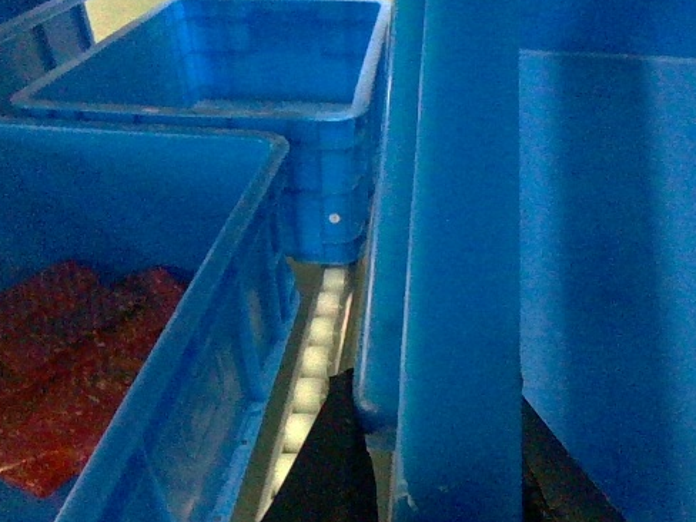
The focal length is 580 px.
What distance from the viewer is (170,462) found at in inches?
11.25

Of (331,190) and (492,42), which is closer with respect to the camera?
(492,42)

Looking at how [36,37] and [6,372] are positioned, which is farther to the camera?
[36,37]

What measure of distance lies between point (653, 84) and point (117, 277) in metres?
0.45

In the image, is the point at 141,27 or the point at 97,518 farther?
the point at 141,27

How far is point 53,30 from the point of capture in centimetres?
82.8

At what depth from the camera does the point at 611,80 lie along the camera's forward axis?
28.6 cm

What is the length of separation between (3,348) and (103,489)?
299mm

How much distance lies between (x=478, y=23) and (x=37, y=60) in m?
0.88

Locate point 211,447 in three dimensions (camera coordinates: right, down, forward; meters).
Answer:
(-0.084, 0.115, 0.358)

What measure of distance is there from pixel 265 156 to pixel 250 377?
16.7 centimetres

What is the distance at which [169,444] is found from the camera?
280 millimetres

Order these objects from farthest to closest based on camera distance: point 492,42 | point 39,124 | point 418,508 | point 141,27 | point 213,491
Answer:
point 141,27 → point 39,124 → point 213,491 → point 492,42 → point 418,508

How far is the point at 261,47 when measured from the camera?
2.810ft

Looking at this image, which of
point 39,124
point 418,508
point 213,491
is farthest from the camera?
point 39,124

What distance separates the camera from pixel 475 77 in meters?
0.09

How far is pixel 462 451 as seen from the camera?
2.67 inches

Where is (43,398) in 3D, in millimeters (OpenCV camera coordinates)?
(-219, 100, 425)

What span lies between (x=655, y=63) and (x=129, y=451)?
31.1 cm

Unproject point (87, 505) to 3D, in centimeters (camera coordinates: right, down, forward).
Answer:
(-9.7, 9.1, 21.8)

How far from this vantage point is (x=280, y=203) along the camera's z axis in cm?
46.0

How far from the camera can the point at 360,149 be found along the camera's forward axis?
512 mm

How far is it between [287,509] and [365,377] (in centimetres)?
2.4
